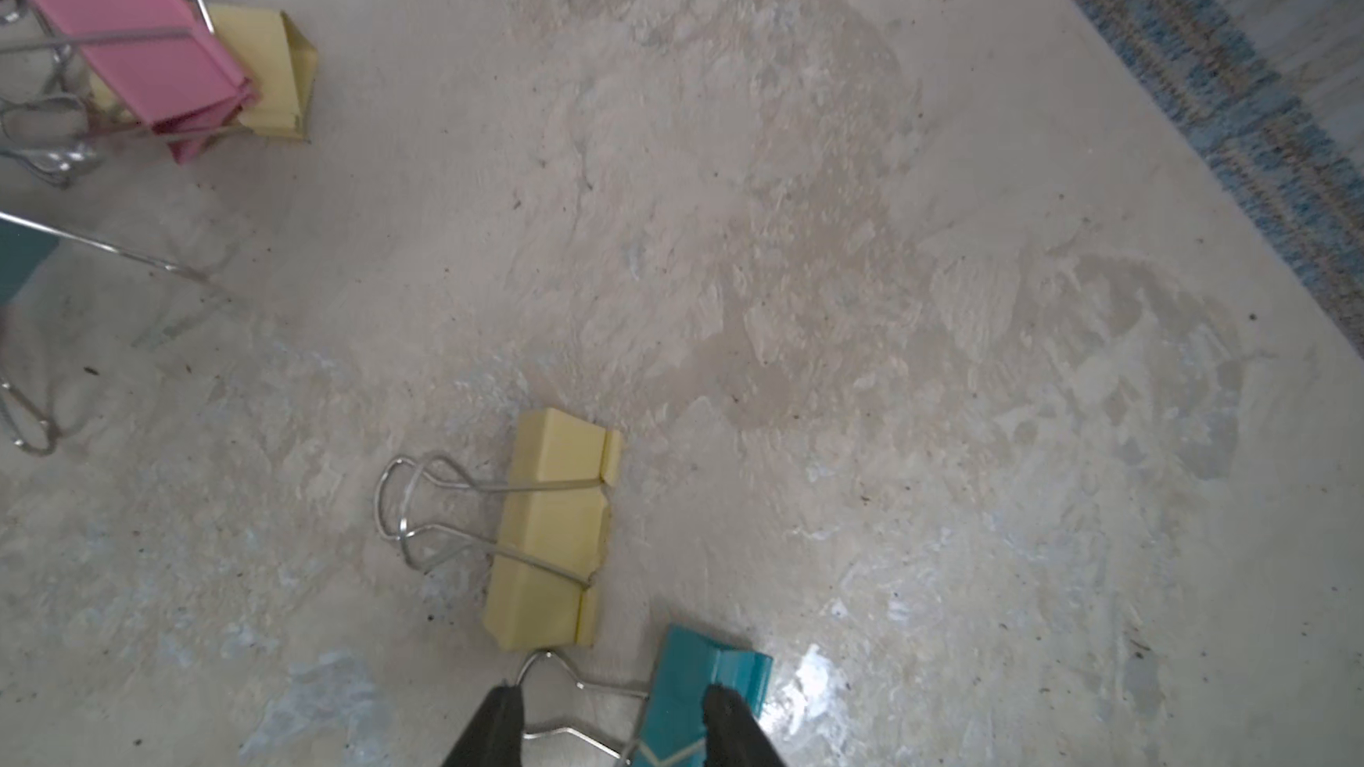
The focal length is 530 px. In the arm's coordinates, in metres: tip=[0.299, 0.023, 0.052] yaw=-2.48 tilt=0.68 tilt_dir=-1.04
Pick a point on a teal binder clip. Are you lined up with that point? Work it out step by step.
Teal binder clip: at (685, 738)
Going straight down, the gripper lands at: (601, 670)
Gap right in the image ~ 0.019 m
Gap up in the image ~ -0.013 m
Image right, in the arm's axes = (cos(yaw), sin(yaw)) = (cos(-2.48), sin(-2.48)) = (-0.789, -0.614)
Image up, in the arm's axes = (-sin(yaw), cos(yaw)) = (0.614, -0.789)
Move = gap right * image right + gap up * image up = 0.019 * (-0.789, -0.614) + (-0.013) * (0.614, -0.789) = (-0.023, -0.001) m
New position = tip + move = (0.299, 0.023) + (-0.023, -0.001) = (0.276, 0.022) m
Length of the move = sqrt((-0.023)**2 + (-0.001)**2) = 0.023 m
Lined up (within 0.02 m)? 0.023 >= 0.02, so no
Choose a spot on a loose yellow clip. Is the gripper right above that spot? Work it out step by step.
Loose yellow clip: at (554, 545)
Going straight down, the gripper lands at: (601, 670)
Gap right in the image ~ -0.011 m
Gap up in the image ~ 0.029 m
Image right, in the arm's axes = (cos(yaw), sin(yaw)) = (cos(-2.48), sin(-2.48)) = (-0.789, -0.614)
Image up, in the arm's axes = (-sin(yaw), cos(yaw)) = (0.614, -0.789)
Move = gap right * image right + gap up * image up = -0.011 * (-0.789, -0.614) + 0.029 * (0.614, -0.789) = (0.026, -0.016) m
New position = tip + move = (0.299, 0.023) + (0.026, -0.016) = (0.325, 0.007) m
Length of the move = sqrt(0.026**2 + (-0.016)**2) = 0.031 m
Lined up (within 0.02 m)? 0.031 >= 0.02, so no
